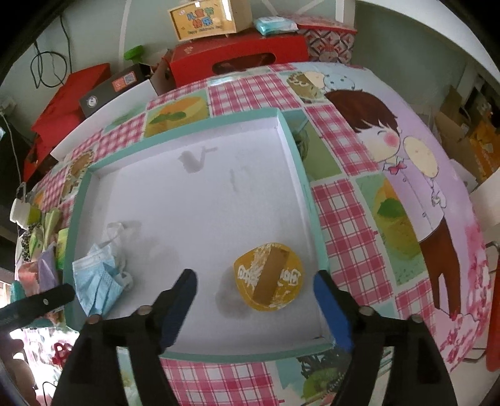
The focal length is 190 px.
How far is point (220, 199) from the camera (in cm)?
18.4
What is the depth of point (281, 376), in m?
0.119
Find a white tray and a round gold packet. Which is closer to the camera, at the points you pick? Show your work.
White tray: at (195, 209), depth ≈ 18.3 cm
Round gold packet: at (282, 265), depth ≈ 13.7 cm
Compare the depths: 13.7 < 18.3
Answer: round gold packet
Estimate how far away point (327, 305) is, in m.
0.086
